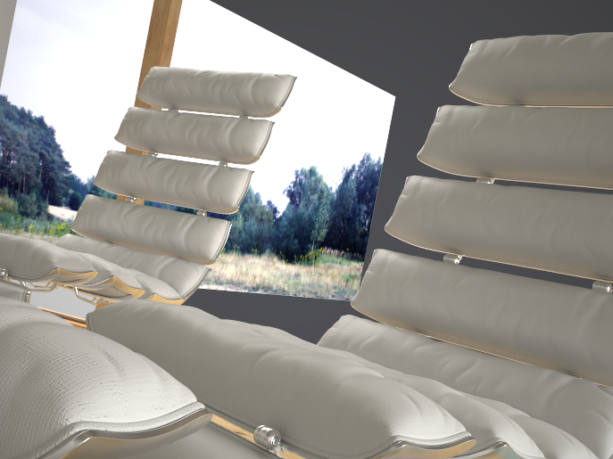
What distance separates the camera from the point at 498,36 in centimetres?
248

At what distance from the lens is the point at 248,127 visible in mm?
2215

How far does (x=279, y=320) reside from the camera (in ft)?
8.76

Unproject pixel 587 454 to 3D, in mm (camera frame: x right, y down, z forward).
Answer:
(343, 274, 974)

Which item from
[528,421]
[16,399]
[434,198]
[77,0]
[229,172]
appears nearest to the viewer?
[16,399]

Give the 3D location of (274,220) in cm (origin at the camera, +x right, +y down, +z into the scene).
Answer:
(-11, -3, 270)

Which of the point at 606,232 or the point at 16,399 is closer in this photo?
the point at 16,399

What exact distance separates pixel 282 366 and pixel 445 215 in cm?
64

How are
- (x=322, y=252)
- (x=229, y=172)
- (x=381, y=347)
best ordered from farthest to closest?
(x=322, y=252) → (x=229, y=172) → (x=381, y=347)

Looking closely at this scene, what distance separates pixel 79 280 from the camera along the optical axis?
1.74m

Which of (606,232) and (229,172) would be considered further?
(229,172)

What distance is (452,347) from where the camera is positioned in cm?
123

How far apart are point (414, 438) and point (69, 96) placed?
748 inches

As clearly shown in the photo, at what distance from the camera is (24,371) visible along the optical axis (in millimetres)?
428

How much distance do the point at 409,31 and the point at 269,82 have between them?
0.59 meters

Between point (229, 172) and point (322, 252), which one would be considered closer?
point (229, 172)

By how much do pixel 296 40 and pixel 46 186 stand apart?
1679cm

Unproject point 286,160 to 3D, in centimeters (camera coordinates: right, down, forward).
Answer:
(-7, -23, 270)

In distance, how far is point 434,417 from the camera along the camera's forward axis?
0.75 meters

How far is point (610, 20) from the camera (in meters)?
2.37

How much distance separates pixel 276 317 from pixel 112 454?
2251 millimetres

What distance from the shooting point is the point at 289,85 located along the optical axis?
2276 millimetres

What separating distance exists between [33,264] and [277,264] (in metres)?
1.13
